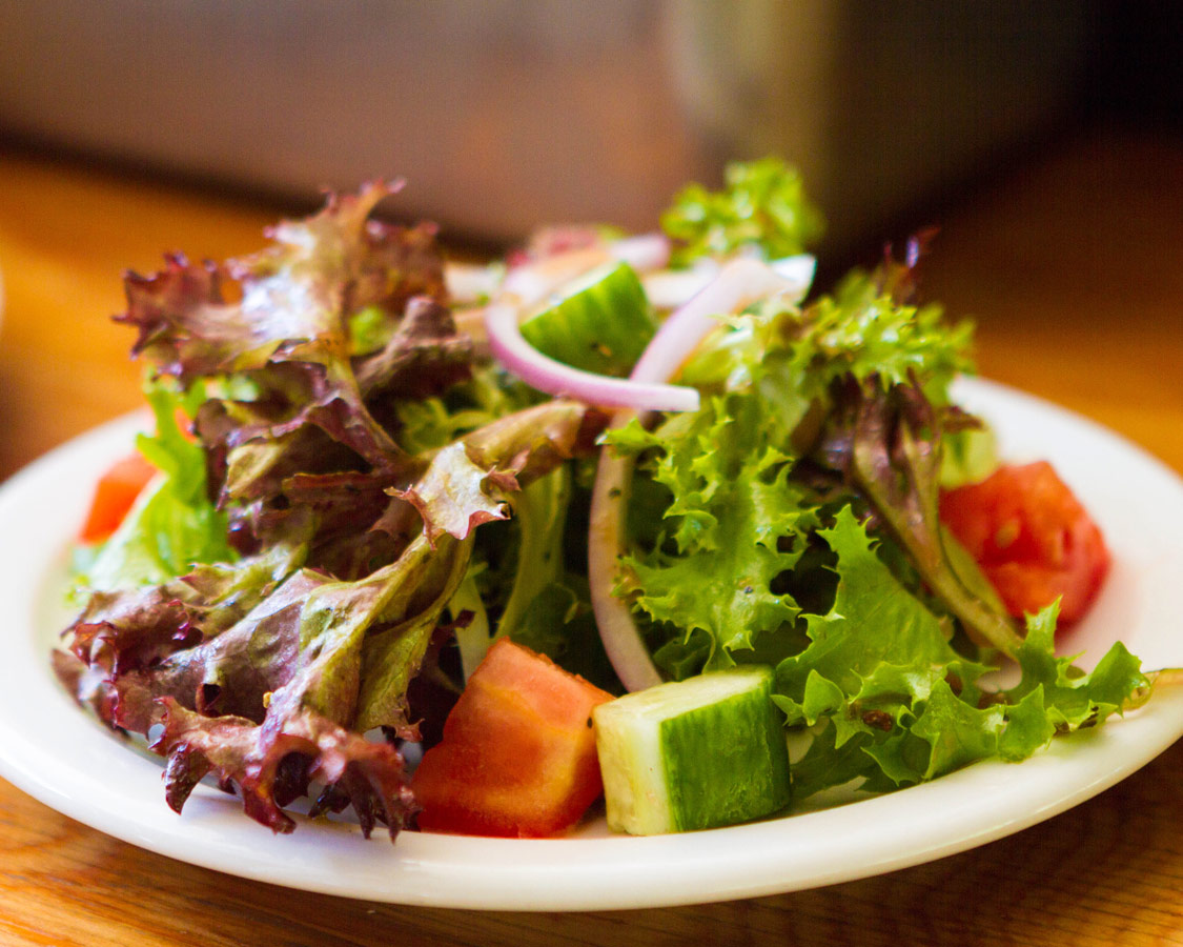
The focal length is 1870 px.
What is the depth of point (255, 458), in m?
0.289
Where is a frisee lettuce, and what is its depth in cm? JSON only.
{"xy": [745, 215], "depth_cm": 38.0}
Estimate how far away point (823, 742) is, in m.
0.269
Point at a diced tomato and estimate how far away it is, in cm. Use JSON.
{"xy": [512, 751], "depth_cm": 26.6}
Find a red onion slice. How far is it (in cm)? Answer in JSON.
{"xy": [620, 469], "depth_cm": 29.9}
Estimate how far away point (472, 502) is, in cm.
26.8
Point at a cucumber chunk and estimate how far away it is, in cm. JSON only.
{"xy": [693, 753], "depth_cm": 25.7}
